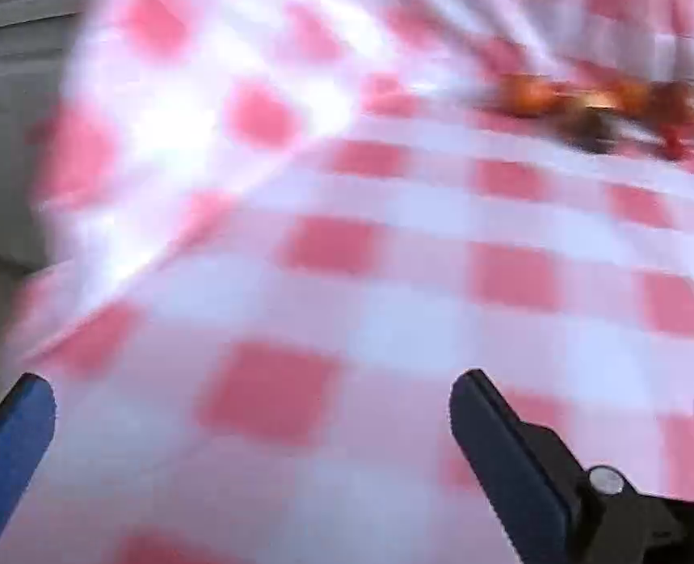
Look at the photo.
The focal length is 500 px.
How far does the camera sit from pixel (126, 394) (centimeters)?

22 centimeters

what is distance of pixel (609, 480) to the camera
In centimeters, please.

7 centimeters

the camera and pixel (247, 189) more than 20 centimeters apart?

Yes

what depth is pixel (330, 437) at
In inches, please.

8 inches

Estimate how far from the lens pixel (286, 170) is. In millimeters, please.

372 millimeters

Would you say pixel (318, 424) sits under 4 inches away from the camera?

No

